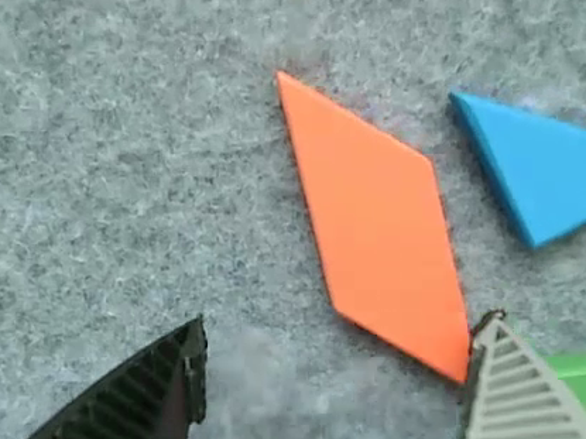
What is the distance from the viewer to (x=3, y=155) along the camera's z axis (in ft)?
0.45

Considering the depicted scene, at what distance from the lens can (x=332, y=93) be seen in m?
0.13

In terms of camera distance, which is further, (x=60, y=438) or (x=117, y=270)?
(x=117, y=270)

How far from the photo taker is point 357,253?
127 millimetres

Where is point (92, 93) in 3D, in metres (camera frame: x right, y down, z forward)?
(-0.043, -0.027, 0.135)

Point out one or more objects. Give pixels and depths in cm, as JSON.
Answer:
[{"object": "orange parallelogram", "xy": [376, 223], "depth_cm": 12.6}, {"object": "light blue triangle", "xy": [559, 165], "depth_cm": 12.5}]

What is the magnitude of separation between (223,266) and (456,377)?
53 millimetres

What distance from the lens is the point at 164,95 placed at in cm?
13.5

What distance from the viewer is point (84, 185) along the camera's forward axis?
13.7 centimetres

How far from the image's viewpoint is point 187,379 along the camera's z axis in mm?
116

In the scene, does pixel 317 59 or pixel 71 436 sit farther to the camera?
pixel 317 59

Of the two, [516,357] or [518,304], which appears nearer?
[516,357]

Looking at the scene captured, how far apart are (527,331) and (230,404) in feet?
0.21

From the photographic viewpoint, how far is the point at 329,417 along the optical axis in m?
0.14

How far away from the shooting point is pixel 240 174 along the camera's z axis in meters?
0.14

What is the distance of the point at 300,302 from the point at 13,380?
6.9 centimetres

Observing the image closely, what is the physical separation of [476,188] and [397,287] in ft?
0.09

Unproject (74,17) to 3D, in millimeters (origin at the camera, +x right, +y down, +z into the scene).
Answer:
(-46, -43, 134)
